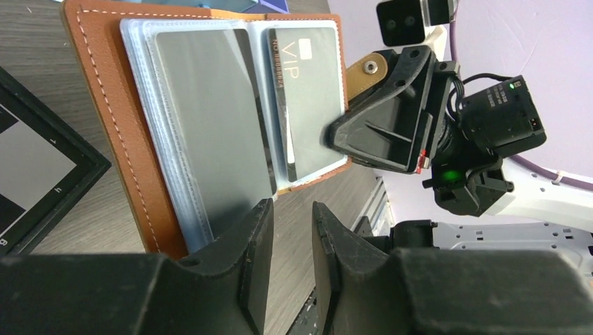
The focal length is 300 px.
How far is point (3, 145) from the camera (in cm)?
15.7
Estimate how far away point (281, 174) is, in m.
0.166
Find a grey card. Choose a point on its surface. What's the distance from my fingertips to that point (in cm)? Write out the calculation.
Where the fingertips would meet: at (290, 205), depth ≈ 14.9 cm
Grey card: at (303, 47), depth ≈ 16.3 cm
Forward = object depth − fingertip depth = 16.3 − 14.9 = 1.4 cm
Right of the fingertips ≈ 0.7 cm
Down from the fingertips ≈ -8.4 cm
Total distance = √(forward² + right² + down²) = √(1.4² + 0.7² + (-8.4)²) = 8.5 cm
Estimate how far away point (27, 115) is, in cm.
16.8
